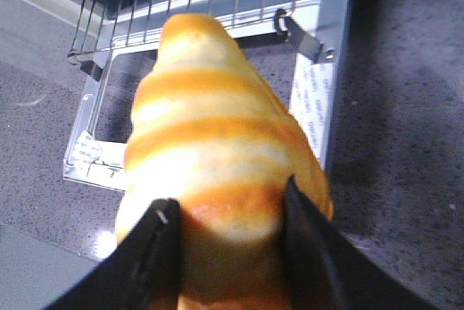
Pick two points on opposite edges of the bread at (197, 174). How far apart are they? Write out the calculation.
Physical span: about 5.9 cm
Opposite edges: (125, 164), (329, 193)
Apparent span = sqrt((329 - 125)^2 + (193 - 164)^2) = 206 px
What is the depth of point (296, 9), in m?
0.292
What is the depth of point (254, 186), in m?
0.099
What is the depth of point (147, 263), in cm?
7.5
